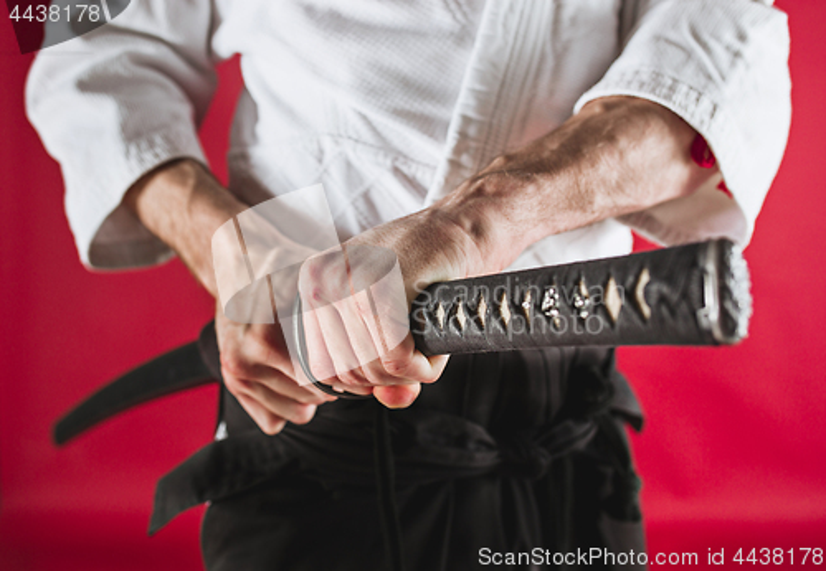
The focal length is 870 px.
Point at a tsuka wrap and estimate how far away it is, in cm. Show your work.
Location: (592, 302)
Endpoints: (410, 322), (747, 289)
Size in the image = sqrt((747 - 410)^2 + (322 - 289)^2) = 339 px
Actual size ≈ 15.9 cm
Depth = focal length * actual size / size in the image = 870 * 15.9 / 339 = 40.8 cm
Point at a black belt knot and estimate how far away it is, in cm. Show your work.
Location: (524, 456)
Endpoints: (499, 443), (549, 467)
Size in the image = sqrt((549 - 499)^2 + (467 - 443)^2) = 55 px
Actual size ≈ 4.6 cm
Depth = focal length * actual size / size in the image = 870 * 4.6 / 55 = 72.8 cm
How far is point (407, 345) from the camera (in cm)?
48.8
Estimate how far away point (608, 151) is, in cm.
60.5
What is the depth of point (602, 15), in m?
0.68
